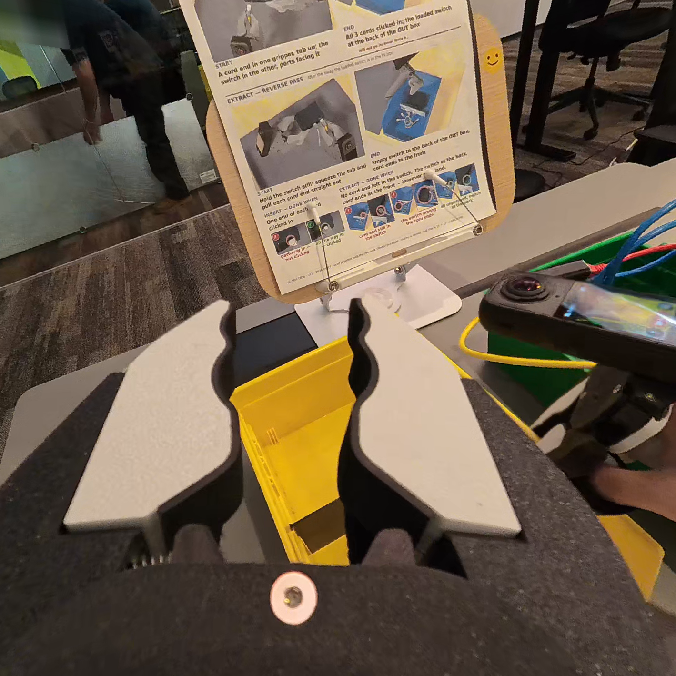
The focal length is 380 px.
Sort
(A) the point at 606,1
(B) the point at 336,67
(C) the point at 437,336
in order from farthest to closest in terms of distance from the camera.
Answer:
(A) the point at 606,1
(C) the point at 437,336
(B) the point at 336,67

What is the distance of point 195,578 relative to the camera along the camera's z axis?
0.050 metres

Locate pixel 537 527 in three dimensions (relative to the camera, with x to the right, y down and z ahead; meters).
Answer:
(0.032, 0.030, 0.066)

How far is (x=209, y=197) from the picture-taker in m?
2.919

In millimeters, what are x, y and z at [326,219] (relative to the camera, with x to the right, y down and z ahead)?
(-15, -134, 425)

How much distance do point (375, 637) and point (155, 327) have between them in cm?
199.7

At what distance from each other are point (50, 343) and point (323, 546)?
6.845ft

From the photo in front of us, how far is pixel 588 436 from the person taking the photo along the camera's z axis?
0.234 meters

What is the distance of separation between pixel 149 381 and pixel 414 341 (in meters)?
0.069

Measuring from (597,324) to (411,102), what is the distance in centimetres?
32.7

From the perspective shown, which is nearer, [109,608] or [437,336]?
[109,608]

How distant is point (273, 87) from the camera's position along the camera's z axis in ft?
1.197

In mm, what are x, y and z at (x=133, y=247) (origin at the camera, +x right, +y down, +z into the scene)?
(-1416, -632, 2493)

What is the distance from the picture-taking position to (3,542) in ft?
0.177

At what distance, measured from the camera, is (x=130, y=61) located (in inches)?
91.71

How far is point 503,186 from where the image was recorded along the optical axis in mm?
493

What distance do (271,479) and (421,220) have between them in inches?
13.06

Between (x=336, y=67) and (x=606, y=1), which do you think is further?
(x=606, y=1)

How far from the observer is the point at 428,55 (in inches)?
16.05

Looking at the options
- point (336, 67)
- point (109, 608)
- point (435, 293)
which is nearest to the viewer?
point (109, 608)

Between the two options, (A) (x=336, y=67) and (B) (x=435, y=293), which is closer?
(A) (x=336, y=67)

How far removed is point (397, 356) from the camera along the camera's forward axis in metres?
0.101
